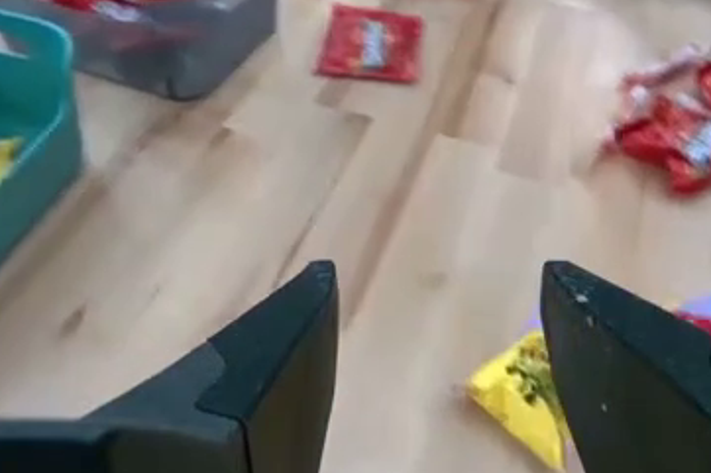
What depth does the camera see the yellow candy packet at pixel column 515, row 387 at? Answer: about 26.5 cm
